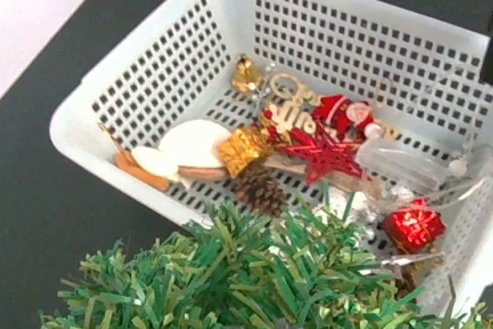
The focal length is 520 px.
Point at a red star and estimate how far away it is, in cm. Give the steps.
Position in the image: (324, 153)
Edges: (291, 155), (359, 146)
Span in the image = √((359 − 291)² + (155 − 146)²) = 69 px
Physical span ≈ 6.6 cm
Depth = focal length × physical span / span in the image = 520 × 6.6 / 69 = 49.7 cm
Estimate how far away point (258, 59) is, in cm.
56.4
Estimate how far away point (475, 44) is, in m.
0.427
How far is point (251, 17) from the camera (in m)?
0.538
